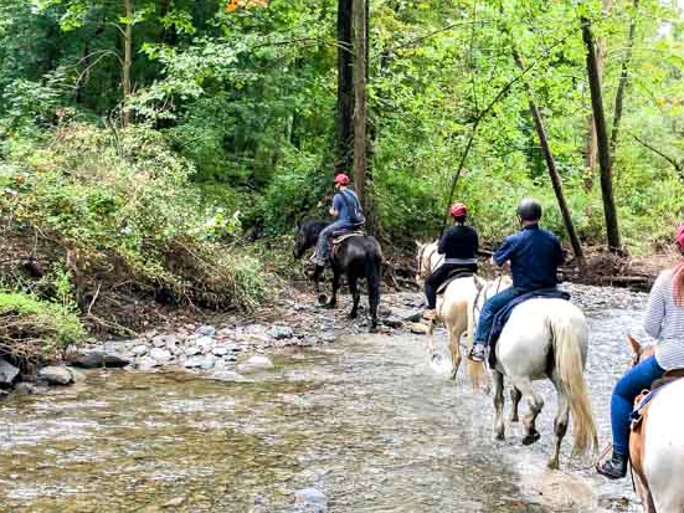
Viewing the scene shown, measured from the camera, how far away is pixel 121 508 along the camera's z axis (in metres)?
5.25

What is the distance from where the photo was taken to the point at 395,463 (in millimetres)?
6452

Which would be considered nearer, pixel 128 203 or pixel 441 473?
pixel 441 473

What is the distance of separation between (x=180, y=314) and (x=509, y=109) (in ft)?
37.4

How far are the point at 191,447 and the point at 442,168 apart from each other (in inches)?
596

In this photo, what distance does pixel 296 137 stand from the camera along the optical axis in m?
25.5

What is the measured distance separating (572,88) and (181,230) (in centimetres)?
1219

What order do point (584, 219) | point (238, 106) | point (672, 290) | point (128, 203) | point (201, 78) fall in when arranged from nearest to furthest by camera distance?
1. point (672, 290)
2. point (128, 203)
3. point (201, 78)
4. point (238, 106)
5. point (584, 219)

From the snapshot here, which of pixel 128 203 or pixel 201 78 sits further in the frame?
pixel 201 78

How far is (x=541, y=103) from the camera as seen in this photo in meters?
20.6

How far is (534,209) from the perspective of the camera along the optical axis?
23.5 feet

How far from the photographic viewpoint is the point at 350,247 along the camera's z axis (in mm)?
13235

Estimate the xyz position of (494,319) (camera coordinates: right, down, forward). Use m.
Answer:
(1.56, 0.65, 7.28)

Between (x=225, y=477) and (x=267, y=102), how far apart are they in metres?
14.7

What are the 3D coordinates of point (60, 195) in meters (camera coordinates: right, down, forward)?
(-4.24, -0.90, 11.16)

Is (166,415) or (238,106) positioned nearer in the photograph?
(166,415)

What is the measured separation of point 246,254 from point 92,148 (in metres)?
3.97

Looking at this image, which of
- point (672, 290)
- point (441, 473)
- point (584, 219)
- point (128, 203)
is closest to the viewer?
point (672, 290)

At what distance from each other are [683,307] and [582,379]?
7.18 ft

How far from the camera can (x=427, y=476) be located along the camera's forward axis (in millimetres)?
6188

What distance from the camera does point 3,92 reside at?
807 inches

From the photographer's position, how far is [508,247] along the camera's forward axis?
23.5 ft

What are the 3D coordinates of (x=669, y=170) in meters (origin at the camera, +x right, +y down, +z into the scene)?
(13.52, -3.51, 29.62)
